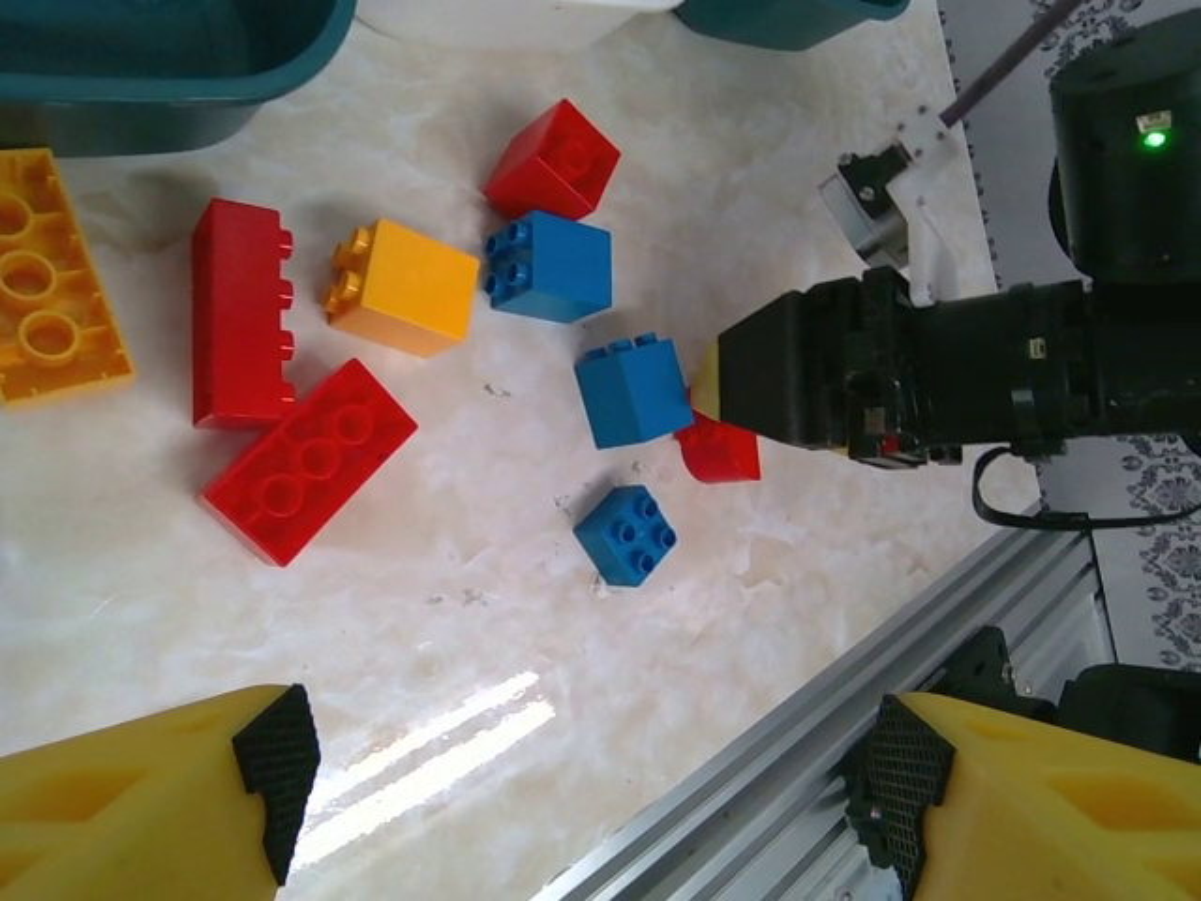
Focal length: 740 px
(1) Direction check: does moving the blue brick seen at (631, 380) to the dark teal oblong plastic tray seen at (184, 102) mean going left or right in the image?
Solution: left
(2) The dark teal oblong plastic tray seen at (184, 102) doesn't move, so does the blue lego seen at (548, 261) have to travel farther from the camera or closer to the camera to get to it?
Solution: closer
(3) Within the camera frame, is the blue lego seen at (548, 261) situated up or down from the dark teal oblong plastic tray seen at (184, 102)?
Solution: down
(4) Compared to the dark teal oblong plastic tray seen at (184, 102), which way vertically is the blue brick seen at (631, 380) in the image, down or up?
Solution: down
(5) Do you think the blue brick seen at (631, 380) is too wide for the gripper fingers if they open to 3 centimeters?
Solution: Yes.
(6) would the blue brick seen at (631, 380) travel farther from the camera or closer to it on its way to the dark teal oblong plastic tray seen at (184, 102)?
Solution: closer
